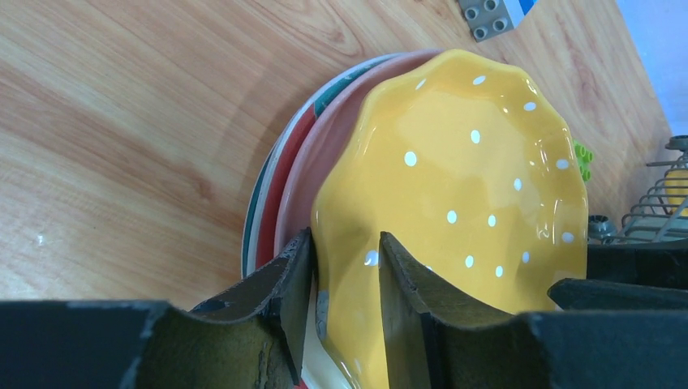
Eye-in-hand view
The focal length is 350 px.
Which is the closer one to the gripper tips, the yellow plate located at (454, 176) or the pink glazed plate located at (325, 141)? The pink glazed plate
